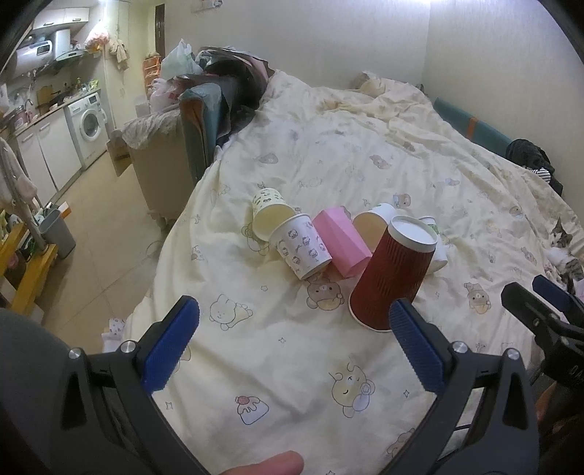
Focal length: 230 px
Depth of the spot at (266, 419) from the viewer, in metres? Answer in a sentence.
I'd say 0.149 metres.
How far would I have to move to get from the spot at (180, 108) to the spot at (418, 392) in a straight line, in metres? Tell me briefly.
Somewhere around 0.716 metres.
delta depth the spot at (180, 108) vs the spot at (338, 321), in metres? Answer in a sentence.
The spot at (180, 108) is farther by 0.183 metres.
